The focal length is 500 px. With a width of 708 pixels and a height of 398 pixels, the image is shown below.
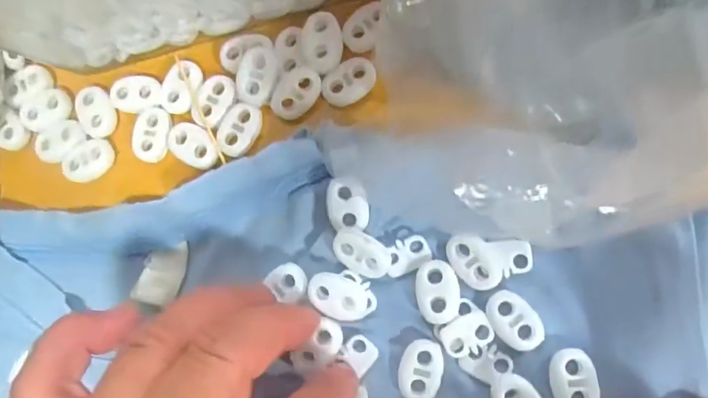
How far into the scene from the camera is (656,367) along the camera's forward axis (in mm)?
164

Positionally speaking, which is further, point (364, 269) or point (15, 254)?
point (15, 254)

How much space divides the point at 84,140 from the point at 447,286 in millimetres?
159

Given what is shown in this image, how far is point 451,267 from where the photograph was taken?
18.0 centimetres

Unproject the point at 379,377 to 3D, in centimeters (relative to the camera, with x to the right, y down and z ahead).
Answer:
(0.9, 6.5, 18.3)

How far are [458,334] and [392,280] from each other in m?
0.030

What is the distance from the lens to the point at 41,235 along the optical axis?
20.7cm

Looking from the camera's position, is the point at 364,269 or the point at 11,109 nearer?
the point at 364,269

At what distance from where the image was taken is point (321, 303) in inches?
7.09

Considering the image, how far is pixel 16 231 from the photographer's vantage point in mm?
205

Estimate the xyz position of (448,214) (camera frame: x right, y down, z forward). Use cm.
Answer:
(3.5, 0.6, 18.4)

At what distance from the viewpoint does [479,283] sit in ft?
0.581

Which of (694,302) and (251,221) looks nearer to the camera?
(694,302)

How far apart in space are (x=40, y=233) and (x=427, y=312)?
6.34 inches

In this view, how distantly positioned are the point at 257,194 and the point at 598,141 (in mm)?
126

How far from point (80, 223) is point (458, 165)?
0.153 metres

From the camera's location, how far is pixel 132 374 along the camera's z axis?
0.133 m

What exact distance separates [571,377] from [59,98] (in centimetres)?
22.6

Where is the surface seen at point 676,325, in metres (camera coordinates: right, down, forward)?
(0.104, 0.041, 0.161)

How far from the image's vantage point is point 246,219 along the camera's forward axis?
0.197 metres

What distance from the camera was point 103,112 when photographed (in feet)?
0.678
